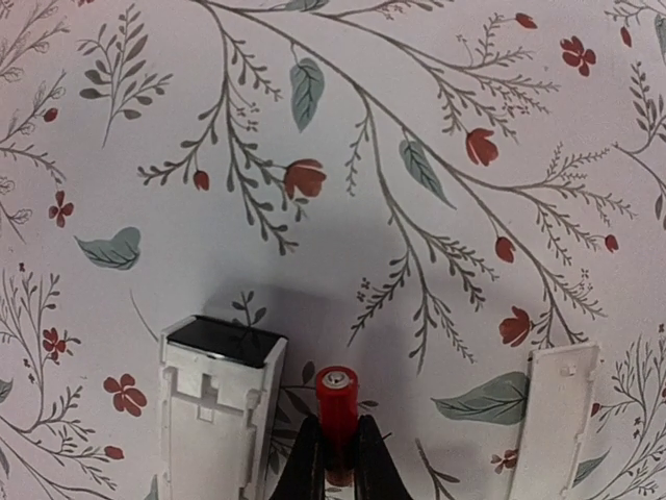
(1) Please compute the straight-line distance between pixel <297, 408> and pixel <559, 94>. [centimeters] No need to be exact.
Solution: 13 cm
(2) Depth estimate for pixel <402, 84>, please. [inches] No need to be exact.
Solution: 4 in
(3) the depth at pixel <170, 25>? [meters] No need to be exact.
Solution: 0.10 m
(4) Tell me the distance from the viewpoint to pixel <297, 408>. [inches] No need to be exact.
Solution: 4 in
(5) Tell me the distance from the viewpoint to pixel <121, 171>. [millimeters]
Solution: 98 mm
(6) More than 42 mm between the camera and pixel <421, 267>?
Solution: yes
